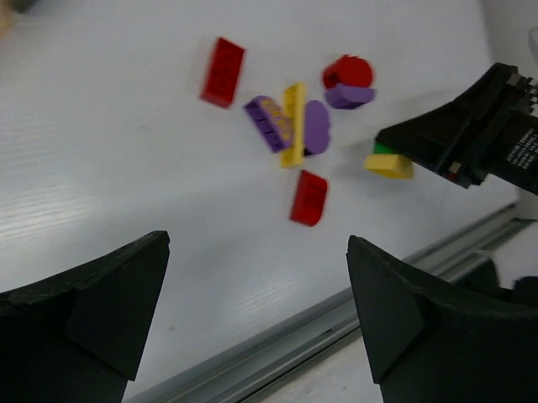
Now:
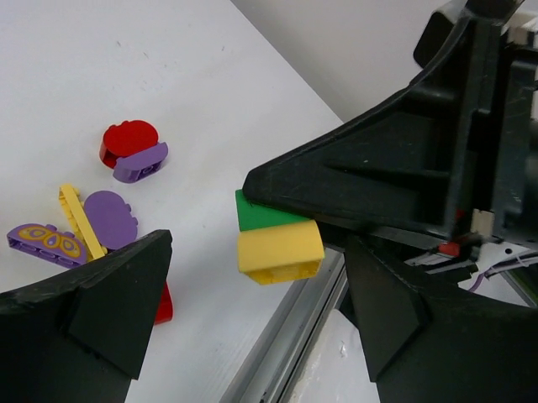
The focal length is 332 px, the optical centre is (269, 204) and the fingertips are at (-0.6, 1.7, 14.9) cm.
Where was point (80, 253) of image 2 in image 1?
[289, 138]
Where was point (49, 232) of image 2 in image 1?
[278, 111]
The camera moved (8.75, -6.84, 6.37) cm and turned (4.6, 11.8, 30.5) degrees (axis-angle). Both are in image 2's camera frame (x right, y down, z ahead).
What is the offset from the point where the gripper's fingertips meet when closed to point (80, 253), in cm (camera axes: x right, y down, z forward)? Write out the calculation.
In image 1: (289, 138)
Lens distortion: small
Without the rotation = (289, 138) rotated by (-4.6, -11.8, -30.5) degrees = (194, 180)
Disparity in x = 194 - 80 = 114 px
Pixels from centre = 194 - 269 = -75 px
Depth = (focal length × move right - pixels from centre × move ahead) / disparity = (332 × 8.75 - (-75) × 6.37) / 114 = (2905 - (-477.75)) / 114 = 3382.75 / 114 = 29.7 cm
Right of the camera ≈ -17.2 cm
Down from the camera ≈ 4.4 cm
Offset = (right, down, depth) - fingertips = (-17.2, 4.4, 29.7) - (-0.6, 1.7, 14.9) = (-16.6, 2.7, 14.8) cm
Is that point where the fingertips would close? no
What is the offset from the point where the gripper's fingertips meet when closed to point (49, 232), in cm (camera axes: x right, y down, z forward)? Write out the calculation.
In image 1: (278, 111)
Lens distortion: small
Without the rotation = (278, 111) rotated by (-4.6, -11.8, -30.5) degrees = (170, 162)
Disparity in x = 170 - 49 = 121 px
Pixels from centre = 170 - 269 = -99 px
Depth = (focal length × move right - pixels from centre × move ahead) / disparity = (332 × 8.75 - (-99) × 6.37) / 121 = (2905 - (-630.63)) / 121 = 3535.63 / 121 = 29.2 cm
Right of the camera ≈ -19.6 cm
Down from the camera ≈ 2.5 cm
Offset = (right, down, depth) - fingertips = (-19.6, 2.5, 29.2) - (-0.6, 1.7, 14.9) = (-19.0, 0.8, 14.3) cm
Is that point where the fingertips would close? no
